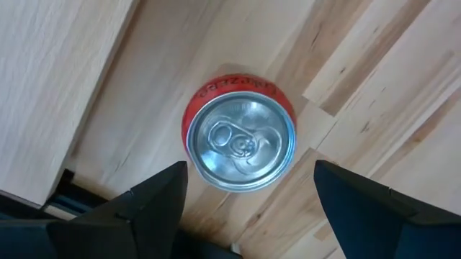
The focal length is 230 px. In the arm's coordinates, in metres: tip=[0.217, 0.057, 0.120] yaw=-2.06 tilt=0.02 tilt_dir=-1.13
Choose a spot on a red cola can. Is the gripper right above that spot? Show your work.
Red cola can: pixel (239, 129)
Spot straight below the gripper: (251, 161)
Offset right in the image ≈ -0.007 m
Offset up in the image ≈ 0.017 m
Image right, in the arm's axes = (cos(yaw), sin(yaw)) = (cos(-2.06), sin(-2.06)) = (-0.470, -0.883)
Image up, in the arm's axes = (-sin(yaw), cos(yaw)) = (0.883, -0.470)
Move = offset right × image right + offset up × image up = -0.007 × (-0.470, -0.883) + 0.017 × (0.883, -0.470) = (0.018, -0.002) m
Goal = tip + move = (0.217, 0.057) + (0.018, -0.002) = (0.235, 0.055) m
Length of the move = √(0.018² + (-0.002)²) = 0.018 m
Lined up (within 0.02 m)? 0.018 < 0.02, so yes
